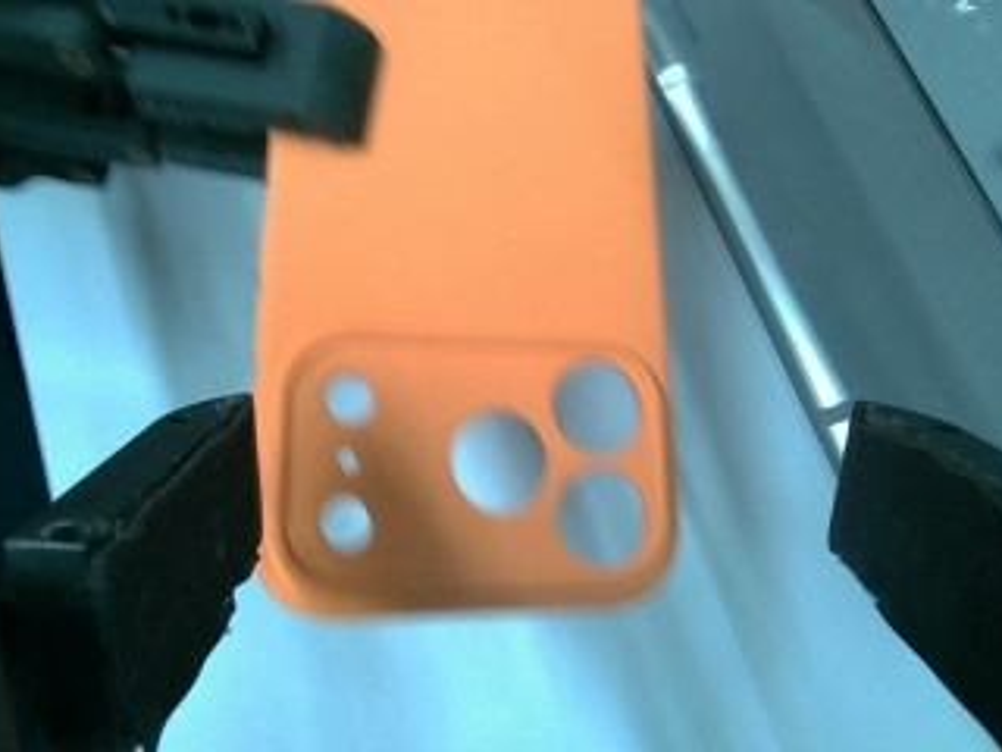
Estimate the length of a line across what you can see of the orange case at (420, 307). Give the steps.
Real size ≈ 7.1 cm
Opposite edges: (261, 307), (662, 307)
Size in pixels = 662 - 261 = 401 px
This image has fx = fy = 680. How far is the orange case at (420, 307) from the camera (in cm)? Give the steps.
Depth = focal length · real size / size in pixels = 680 · 7.1 / 401 = 12.0 cm
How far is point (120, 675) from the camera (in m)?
0.06
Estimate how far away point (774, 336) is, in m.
0.19
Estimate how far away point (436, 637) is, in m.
0.19
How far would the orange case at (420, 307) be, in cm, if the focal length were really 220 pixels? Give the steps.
Depth = focal length · real size / size in pixels = 220 · 7.1 / 401 = 3.9 cm
